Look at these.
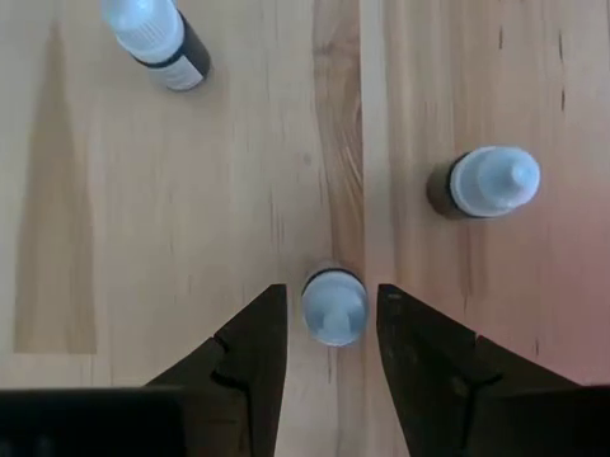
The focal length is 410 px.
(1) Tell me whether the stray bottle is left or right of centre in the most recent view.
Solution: Right
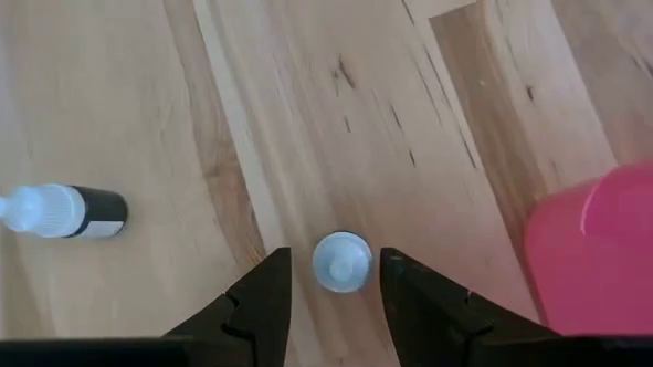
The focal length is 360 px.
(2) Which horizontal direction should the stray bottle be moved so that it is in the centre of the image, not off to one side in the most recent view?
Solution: Right
